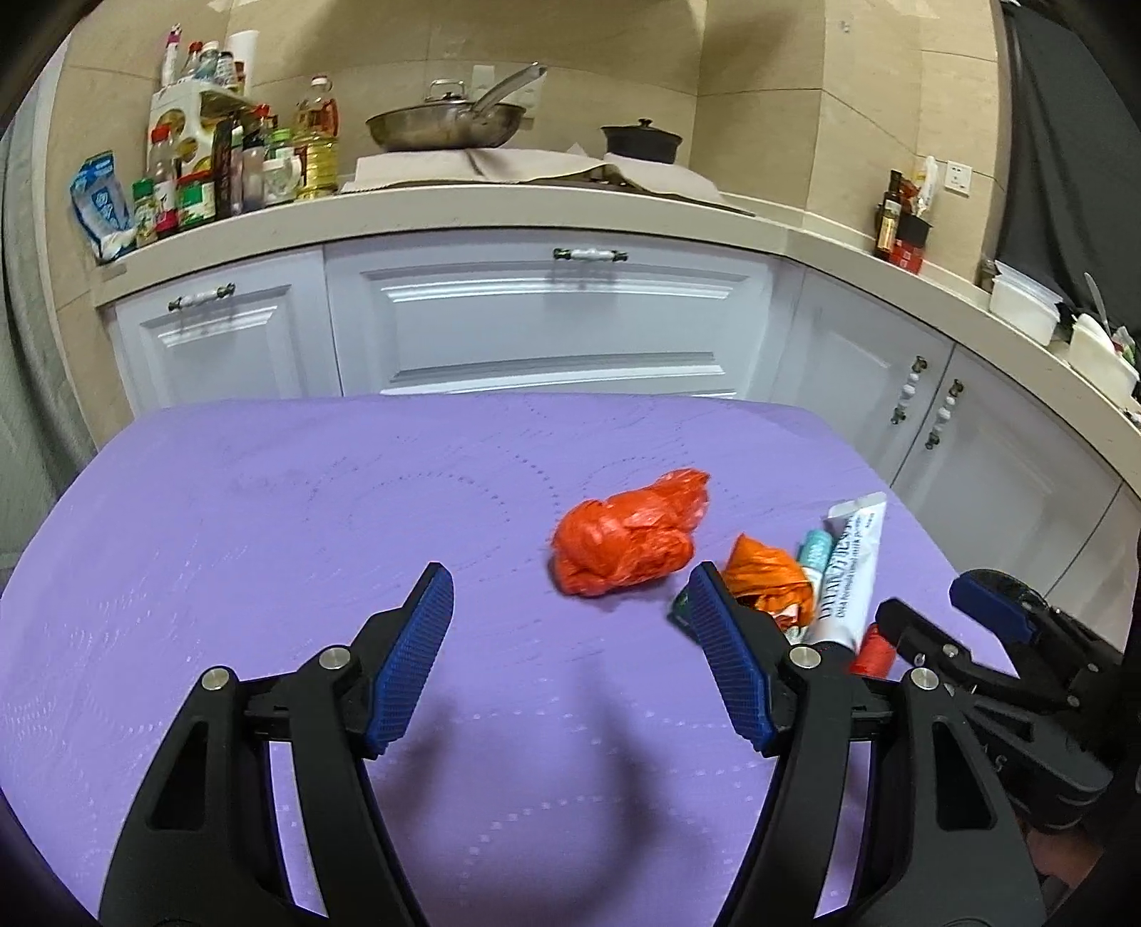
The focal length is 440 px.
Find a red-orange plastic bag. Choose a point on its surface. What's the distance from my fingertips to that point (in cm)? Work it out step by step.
Where the fingertips would meet: at (572, 576), depth ≈ 13.1 cm
Red-orange plastic bag: at (627, 539), depth ≈ 20.4 cm
Forward = object depth - fingertip depth = 20.4 - 13.1 = 7.3 cm
Right of the fingertips ≈ 2.6 cm
Down from the fingertips ≈ 0.2 cm
Straight-line distance = √(forward² + right² + down²) = √(7.3² + 2.6² + 0.2²) = 7.8 cm
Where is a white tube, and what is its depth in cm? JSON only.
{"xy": [857, 523], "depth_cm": 22.7}
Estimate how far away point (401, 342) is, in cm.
61.3
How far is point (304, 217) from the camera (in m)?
0.434
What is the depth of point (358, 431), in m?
0.317
